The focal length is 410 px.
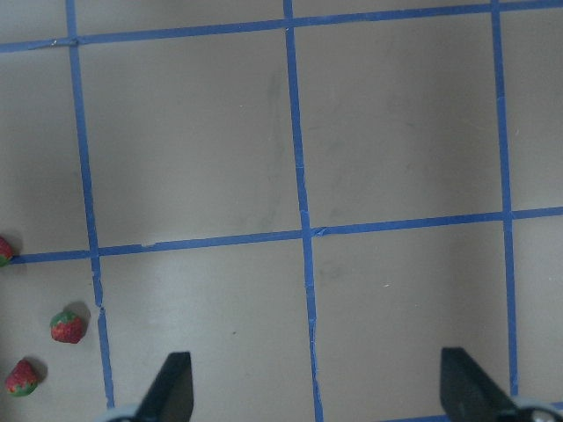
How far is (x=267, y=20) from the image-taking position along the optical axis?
45.8cm

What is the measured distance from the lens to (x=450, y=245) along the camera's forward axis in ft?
1.557

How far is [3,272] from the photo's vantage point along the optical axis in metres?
0.463

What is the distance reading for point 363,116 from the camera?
0.466 m

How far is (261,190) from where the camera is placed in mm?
466

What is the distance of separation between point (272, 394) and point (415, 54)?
0.426 metres

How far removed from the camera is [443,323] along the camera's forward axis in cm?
47.8

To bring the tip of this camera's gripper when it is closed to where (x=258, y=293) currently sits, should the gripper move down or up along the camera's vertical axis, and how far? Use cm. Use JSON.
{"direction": "down", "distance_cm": 3.5}

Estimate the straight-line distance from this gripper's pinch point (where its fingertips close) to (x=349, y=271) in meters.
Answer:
0.319

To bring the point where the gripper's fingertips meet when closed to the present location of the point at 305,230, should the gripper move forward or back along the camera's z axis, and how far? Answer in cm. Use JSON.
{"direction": "forward", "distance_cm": 30.9}

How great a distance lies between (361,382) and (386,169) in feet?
0.825

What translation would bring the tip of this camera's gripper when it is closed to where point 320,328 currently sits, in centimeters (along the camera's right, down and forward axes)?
(3.2, 7.7, 31.4)

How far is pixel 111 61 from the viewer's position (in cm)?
45.6

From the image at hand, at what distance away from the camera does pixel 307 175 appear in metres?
0.467

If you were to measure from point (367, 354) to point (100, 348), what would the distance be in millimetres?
308

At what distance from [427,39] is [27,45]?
0.449 meters

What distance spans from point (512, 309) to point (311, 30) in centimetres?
39.9

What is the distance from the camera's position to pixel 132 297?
0.467 m

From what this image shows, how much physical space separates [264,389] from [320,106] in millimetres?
334

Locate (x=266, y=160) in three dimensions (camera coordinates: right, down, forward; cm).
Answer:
(-1.9, -5.9, 46.5)

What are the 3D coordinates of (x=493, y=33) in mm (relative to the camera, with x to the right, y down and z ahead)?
(241, -204, 465)

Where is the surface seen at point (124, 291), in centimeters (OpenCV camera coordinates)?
(-18.1, 9.0, 46.7)
